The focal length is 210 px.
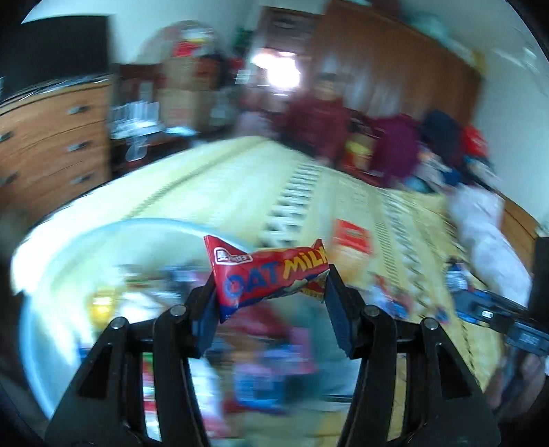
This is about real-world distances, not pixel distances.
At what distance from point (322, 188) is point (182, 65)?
53.29 inches

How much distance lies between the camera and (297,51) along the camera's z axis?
1.718 meters

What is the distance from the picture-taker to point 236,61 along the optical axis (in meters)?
2.001

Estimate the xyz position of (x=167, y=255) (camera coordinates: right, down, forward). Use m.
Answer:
(-0.162, 0.049, 0.291)

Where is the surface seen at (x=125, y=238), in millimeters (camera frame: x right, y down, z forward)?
(-212, 22, 248)

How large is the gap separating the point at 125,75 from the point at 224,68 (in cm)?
97.1

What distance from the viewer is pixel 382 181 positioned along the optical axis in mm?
1585

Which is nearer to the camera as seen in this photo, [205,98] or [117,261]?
[117,261]

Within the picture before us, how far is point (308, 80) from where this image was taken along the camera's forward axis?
176.8 cm

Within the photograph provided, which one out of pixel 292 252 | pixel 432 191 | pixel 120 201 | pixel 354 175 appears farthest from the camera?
pixel 354 175

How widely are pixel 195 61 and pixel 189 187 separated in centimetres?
121.3

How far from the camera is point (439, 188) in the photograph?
1.307m

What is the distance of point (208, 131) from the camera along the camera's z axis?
5.436 ft

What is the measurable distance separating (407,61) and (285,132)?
1553 mm

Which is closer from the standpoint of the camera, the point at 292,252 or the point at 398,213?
the point at 292,252

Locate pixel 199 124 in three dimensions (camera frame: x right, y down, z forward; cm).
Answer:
(-58.8, -78.2, 148.0)

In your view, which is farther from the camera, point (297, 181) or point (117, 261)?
point (297, 181)

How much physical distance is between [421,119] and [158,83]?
243.2 cm

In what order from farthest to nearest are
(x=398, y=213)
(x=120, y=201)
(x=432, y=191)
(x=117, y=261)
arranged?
(x=432, y=191) → (x=398, y=213) → (x=120, y=201) → (x=117, y=261)

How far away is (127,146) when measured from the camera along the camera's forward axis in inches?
39.50

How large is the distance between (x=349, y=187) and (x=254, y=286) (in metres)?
1.105

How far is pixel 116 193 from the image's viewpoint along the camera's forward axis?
1.477ft

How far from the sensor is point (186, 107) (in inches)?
50.53
